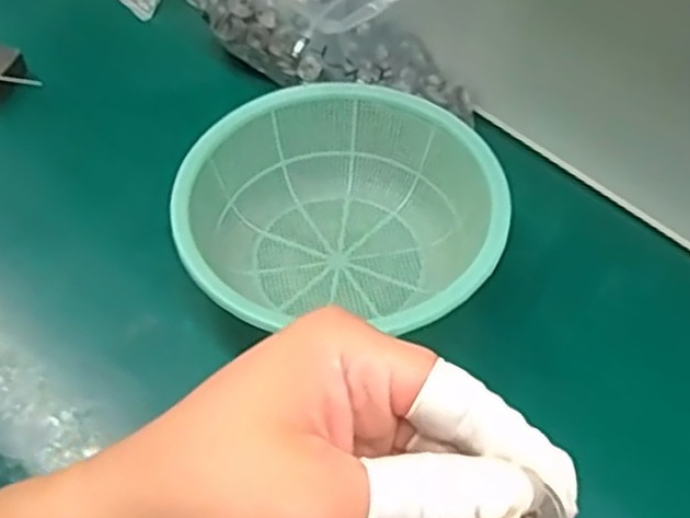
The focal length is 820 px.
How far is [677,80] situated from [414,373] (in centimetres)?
39.3

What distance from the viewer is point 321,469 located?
0.215 m

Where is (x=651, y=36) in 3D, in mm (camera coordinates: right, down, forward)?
(195, -140, 550)

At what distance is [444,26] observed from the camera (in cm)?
59.1

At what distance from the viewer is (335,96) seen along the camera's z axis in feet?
1.746

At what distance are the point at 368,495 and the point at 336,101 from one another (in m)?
0.363

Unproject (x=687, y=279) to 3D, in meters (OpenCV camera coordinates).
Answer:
(0.211, 0.015, 0.521)

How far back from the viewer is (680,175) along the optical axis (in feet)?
1.807

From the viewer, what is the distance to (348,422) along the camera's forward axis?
0.231 m

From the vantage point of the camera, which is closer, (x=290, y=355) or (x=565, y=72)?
(x=290, y=355)

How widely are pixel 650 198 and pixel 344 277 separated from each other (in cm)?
21.2

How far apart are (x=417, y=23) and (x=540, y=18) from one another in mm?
87

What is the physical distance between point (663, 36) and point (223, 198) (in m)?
0.299

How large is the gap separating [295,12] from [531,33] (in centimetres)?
16.3

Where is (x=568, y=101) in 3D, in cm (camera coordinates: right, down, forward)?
(15.0, -10.5, 57.3)

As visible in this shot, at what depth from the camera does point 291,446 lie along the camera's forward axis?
0.219 metres

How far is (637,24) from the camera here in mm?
551

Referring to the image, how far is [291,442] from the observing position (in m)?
0.220

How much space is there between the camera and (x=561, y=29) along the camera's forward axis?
1.857 ft
